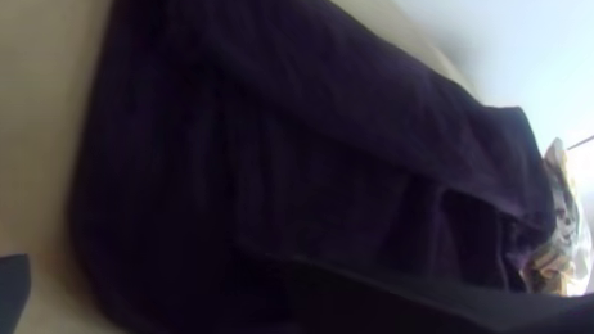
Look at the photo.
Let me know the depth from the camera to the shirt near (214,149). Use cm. 20.0 centimetres
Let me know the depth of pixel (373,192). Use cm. 26.9 centimetres
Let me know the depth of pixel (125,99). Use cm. 18.6 centimetres
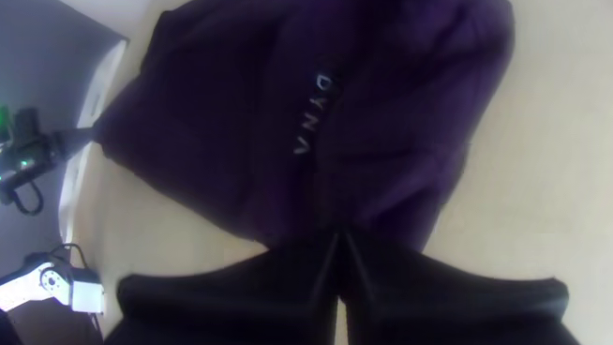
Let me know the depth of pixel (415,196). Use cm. 16.2 centimetres
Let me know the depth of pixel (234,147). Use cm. 26.9 centimetres
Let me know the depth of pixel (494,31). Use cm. 15.5 centimetres
